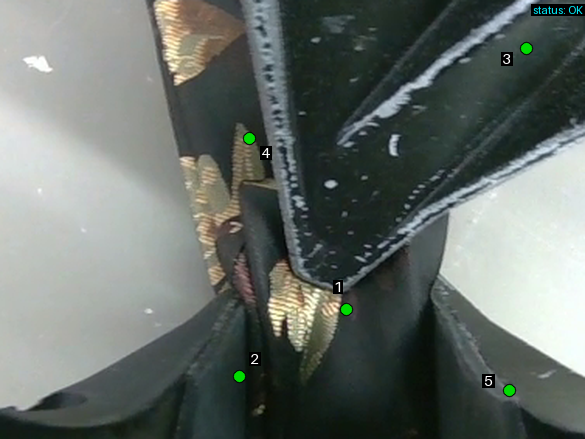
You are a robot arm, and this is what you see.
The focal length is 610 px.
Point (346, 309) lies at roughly 124 mm from the camera.
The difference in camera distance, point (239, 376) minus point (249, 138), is -22 mm.
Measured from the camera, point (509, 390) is 77 mm away.
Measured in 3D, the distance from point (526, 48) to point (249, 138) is 73 mm.
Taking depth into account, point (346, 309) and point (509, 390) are 50 mm apart.
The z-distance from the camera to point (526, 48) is 83 mm.
